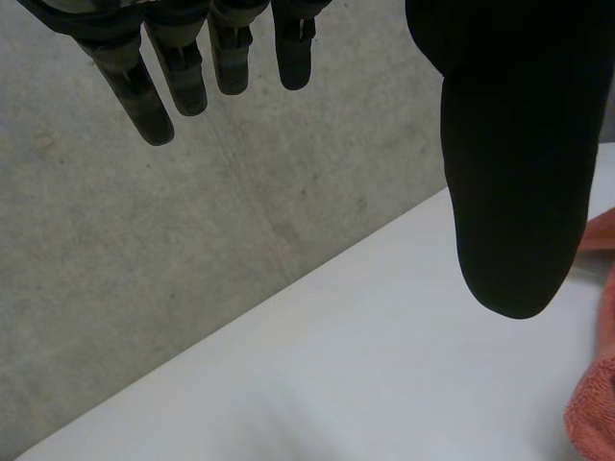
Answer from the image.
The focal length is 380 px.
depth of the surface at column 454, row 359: 40 centimeters.
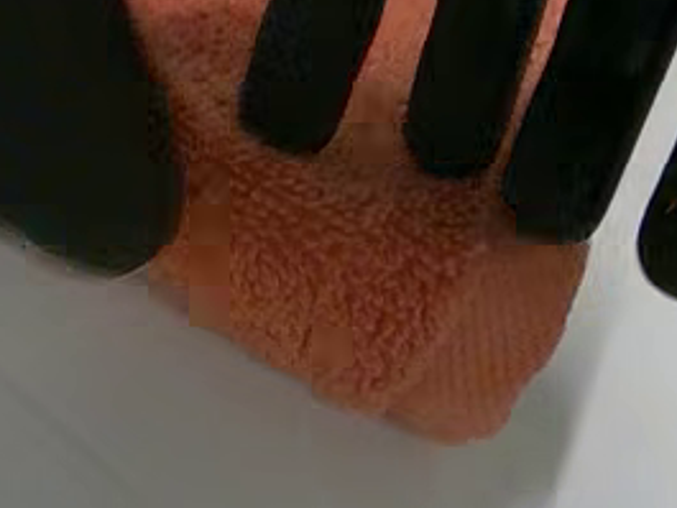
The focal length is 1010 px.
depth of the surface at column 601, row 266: 22 centimeters.
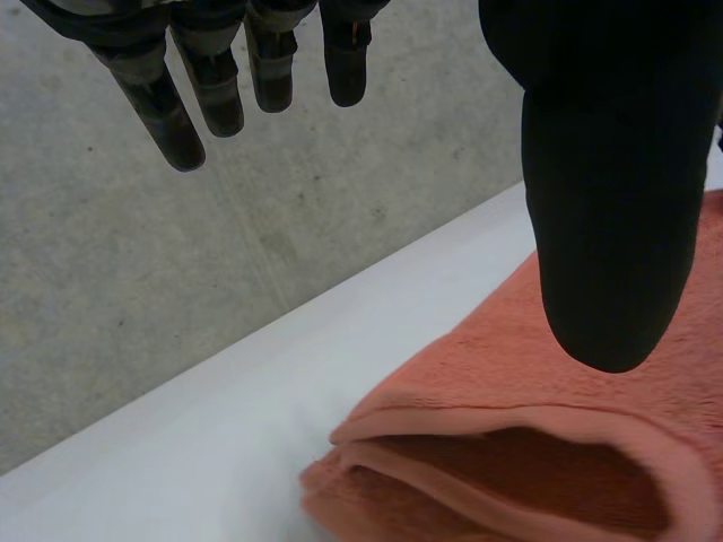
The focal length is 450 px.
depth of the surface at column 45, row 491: 44 centimeters.
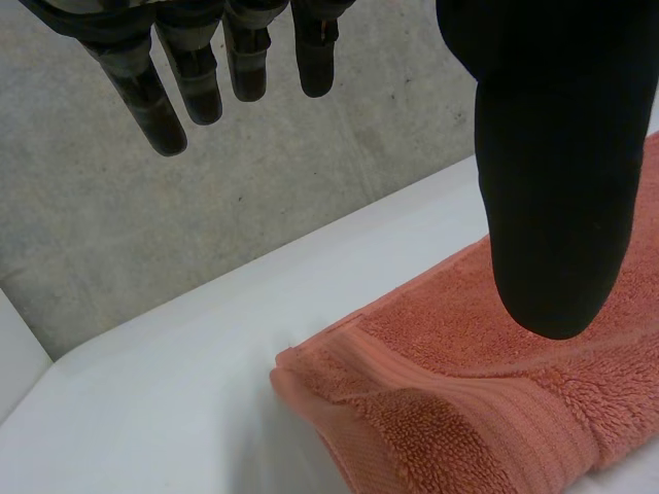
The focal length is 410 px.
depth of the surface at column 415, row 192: 65 centimeters.
